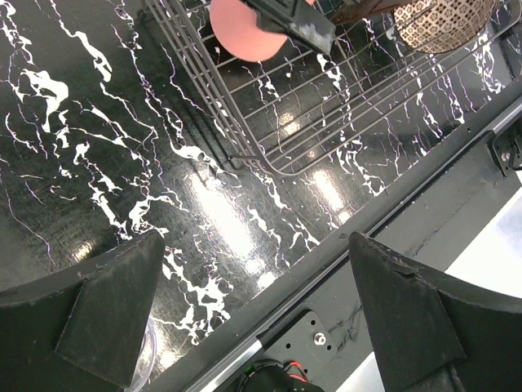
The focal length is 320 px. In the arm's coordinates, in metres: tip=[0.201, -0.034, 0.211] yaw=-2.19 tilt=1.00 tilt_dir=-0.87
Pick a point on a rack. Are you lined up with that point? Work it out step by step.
Rack: pixel (289, 142)
Where the gripper would land if lowered straight down: (189, 232)
Gap right in the image ≈ 0.115 m
Gap up in the image ≈ 0.110 m
Image right, in the arm's axes = (cos(yaw), sin(yaw)) = (cos(-2.19), sin(-2.19)) = (-0.580, -0.814)
Image up, in the arm's axes = (-sin(yaw), cos(yaw)) = (0.814, -0.580)
Move = gap right * image right + gap up * image up = 0.115 * (-0.580, -0.814) + 0.110 * (0.814, -0.580) = (0.023, -0.157) m
Target = tip + move = (0.201, -0.034) + (0.023, -0.157) = (0.224, -0.191) m
Length of the move = sqrt(0.023^2 + (-0.157)^2) = 0.159 m
Lined up (within 0.02 m)? 0.159 >= 0.02, so no
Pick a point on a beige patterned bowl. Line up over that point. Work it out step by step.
Beige patterned bowl: pixel (450, 24)
Where the gripper would land if lowered straight down: (189, 232)
Gap right in the image ≈ 0.316 m
Gap up in the image ≈ 0.275 m
Image right, in the arm's axes = (cos(yaw), sin(yaw)) = (cos(-2.19), sin(-2.19)) = (-0.580, -0.814)
Image up, in the arm's axes = (-sin(yaw), cos(yaw)) = (0.814, -0.580)
Move = gap right * image right + gap up * image up = 0.316 * (-0.580, -0.814) + 0.275 * (0.814, -0.580) = (0.041, -0.417) m
Target = tip + move = (0.201, -0.034) + (0.041, -0.417) = (0.242, -0.451) m
Length of the move = sqrt(0.041^2 + (-0.417)^2) = 0.419 m
Already lined up (within 0.02 m)? 0.419 >= 0.02, so no
